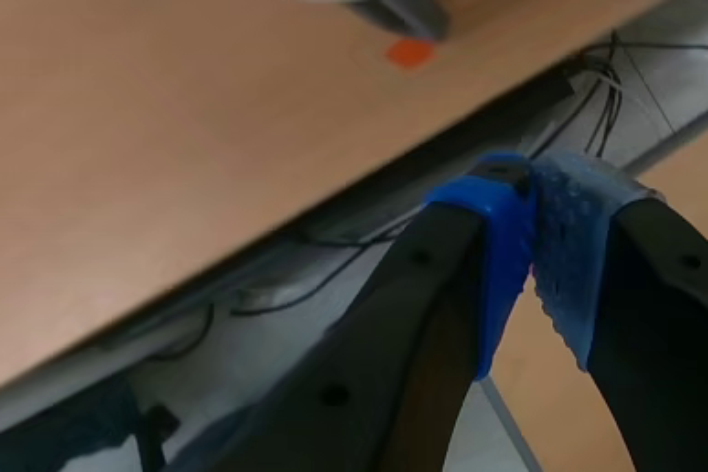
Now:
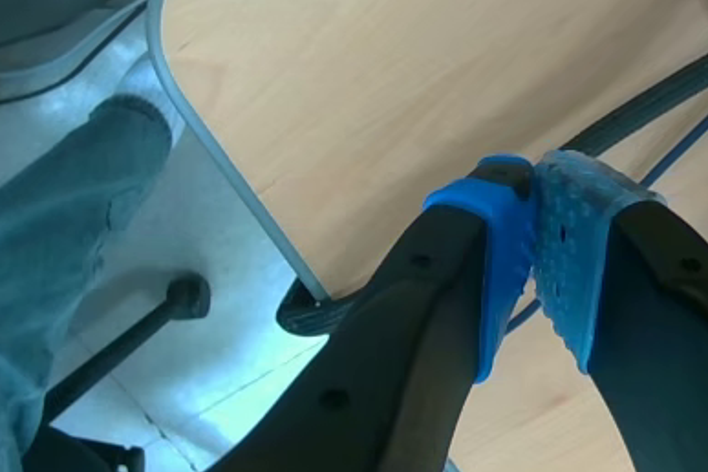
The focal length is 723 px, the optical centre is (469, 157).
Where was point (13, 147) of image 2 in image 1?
[255, 355]
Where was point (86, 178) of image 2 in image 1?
hidden
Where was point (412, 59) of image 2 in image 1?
hidden
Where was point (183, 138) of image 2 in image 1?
hidden
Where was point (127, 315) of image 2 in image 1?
out of view
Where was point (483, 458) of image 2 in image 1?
out of view
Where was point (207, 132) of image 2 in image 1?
[506, 409]
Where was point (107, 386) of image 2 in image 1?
out of view
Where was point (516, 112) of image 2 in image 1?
out of view
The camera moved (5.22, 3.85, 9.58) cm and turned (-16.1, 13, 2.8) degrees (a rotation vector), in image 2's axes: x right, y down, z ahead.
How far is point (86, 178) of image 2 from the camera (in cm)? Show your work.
Match in image 1: hidden, so can't triangulate
Estimated depth ≈ 82.6 cm
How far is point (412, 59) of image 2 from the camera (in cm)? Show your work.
Match in image 1: hidden, so can't triangulate
Estimated depth ≈ 34.0 cm
